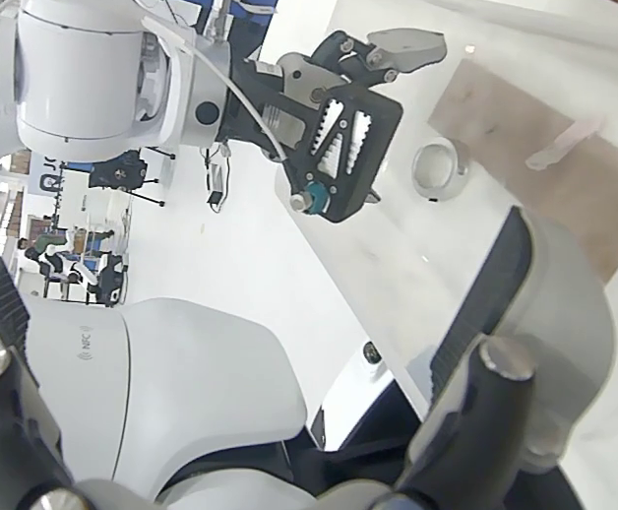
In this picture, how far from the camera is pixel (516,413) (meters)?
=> 0.076 meters
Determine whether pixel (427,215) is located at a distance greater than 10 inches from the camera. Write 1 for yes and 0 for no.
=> 1
